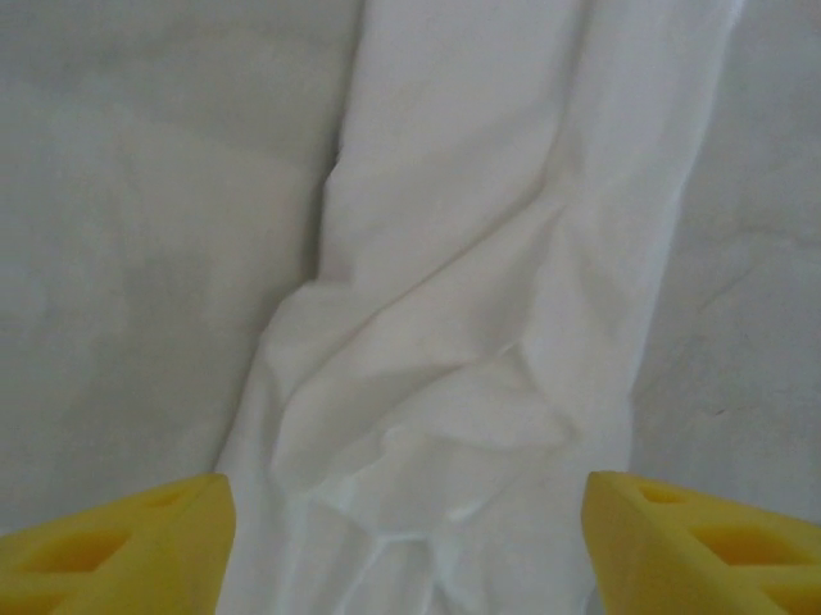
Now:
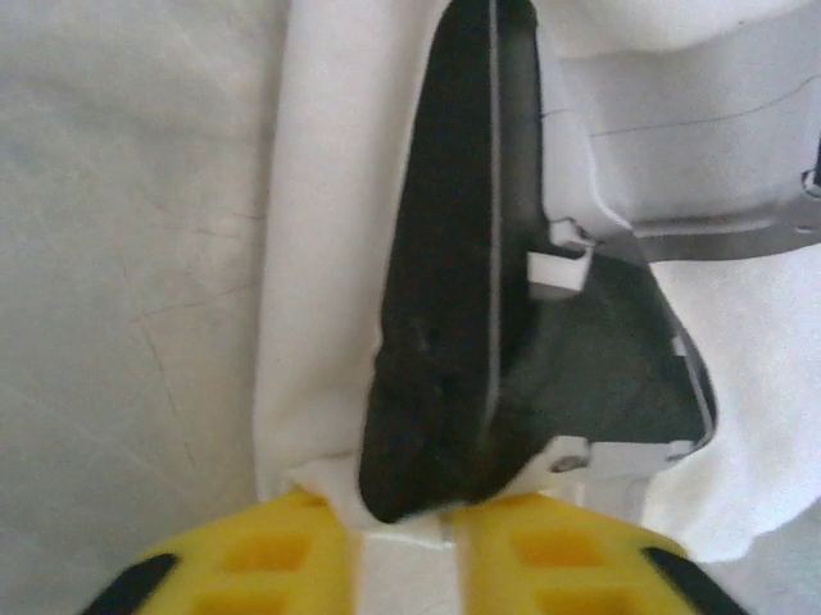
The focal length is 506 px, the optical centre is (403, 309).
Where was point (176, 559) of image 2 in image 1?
on the gripper
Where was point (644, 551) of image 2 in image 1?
on the gripper
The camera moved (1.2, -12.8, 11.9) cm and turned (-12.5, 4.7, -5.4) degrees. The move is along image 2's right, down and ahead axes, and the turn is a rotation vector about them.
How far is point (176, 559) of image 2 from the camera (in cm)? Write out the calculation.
Match in image 1: it moves with the camera, so can't triangulate
Depth by eye ~ 6.3 cm
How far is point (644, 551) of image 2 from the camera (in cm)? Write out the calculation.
Match in image 1: it moves with the camera, so can't triangulate
Depth by eye ~ 6.3 cm
